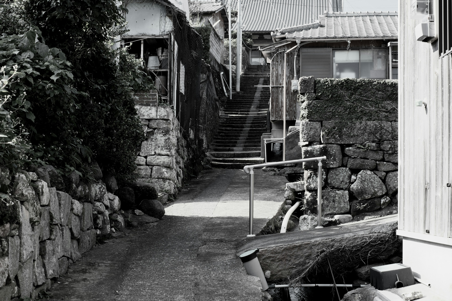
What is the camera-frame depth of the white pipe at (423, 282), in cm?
429.3
